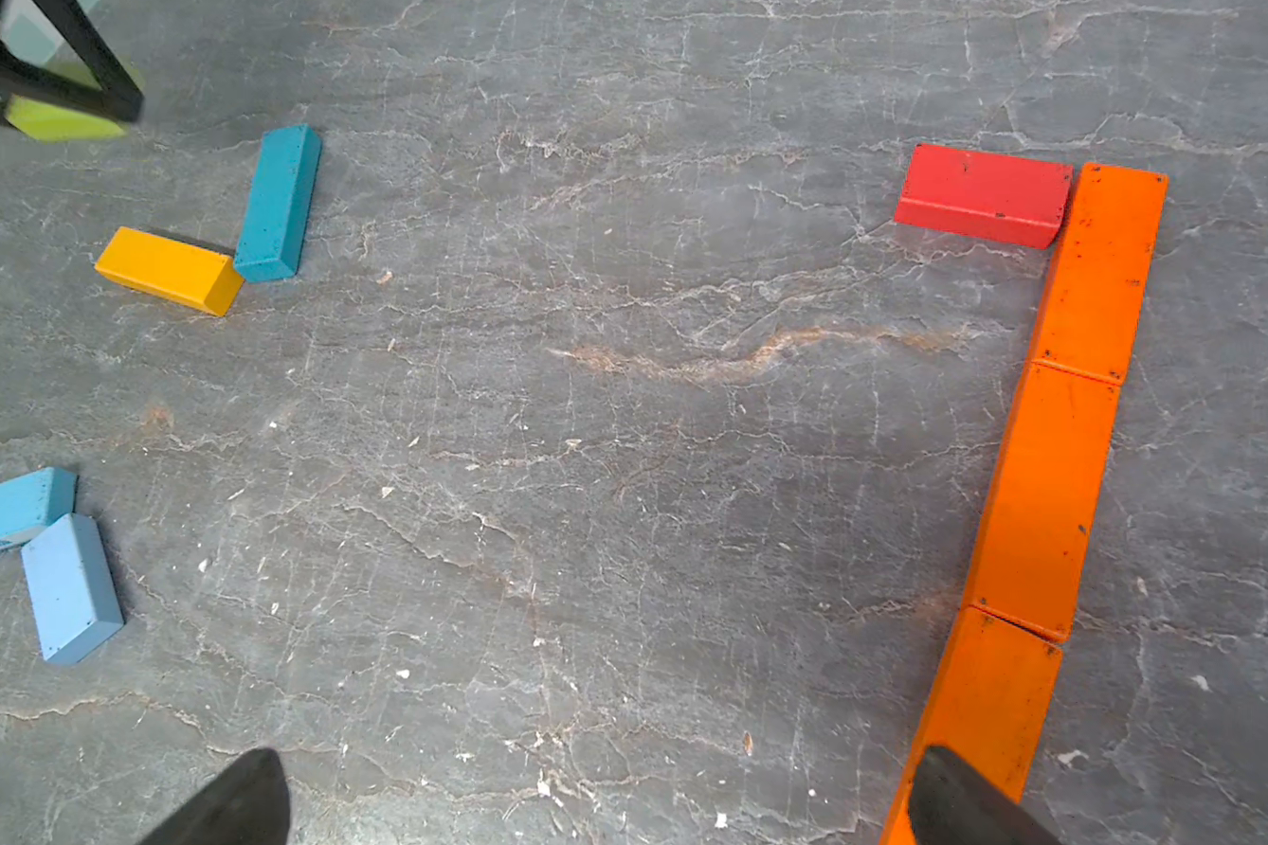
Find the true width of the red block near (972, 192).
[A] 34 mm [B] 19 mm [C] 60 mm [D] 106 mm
A

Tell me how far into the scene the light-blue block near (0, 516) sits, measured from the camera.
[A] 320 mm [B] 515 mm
A

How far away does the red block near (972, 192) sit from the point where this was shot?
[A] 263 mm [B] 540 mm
A

